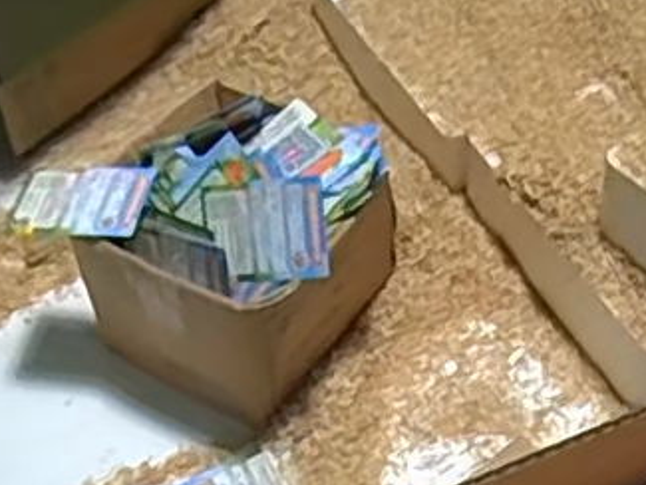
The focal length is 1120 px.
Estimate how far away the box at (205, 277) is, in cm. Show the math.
Endpoints: (372, 127), (156, 379)
True span ~ 22.1 cm
Span in pixels = sqrt((372 - 156)**2 + (379 - 127)**2) = 332 px
Depth = focal length * true span / span in pixels = 1120 * 22.1 / 332 = 74.6 cm
